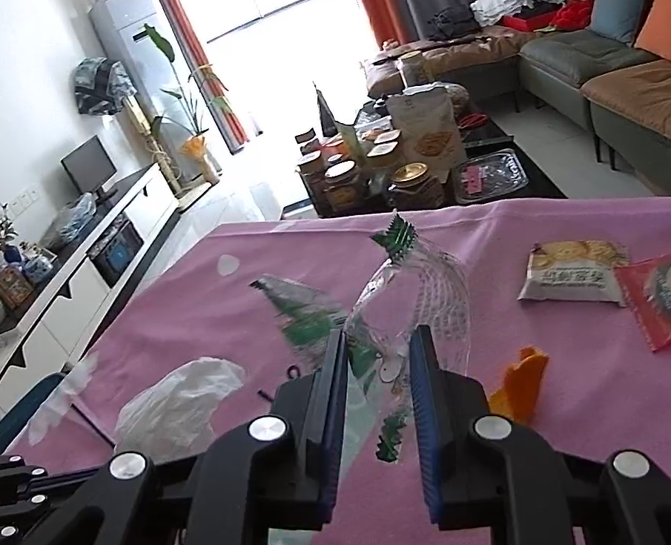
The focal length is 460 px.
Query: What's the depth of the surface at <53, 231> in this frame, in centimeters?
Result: 212.7
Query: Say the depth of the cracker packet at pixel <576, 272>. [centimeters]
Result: 22.9
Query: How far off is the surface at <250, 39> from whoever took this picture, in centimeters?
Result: 353.1
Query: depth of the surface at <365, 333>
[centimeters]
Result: 12.7
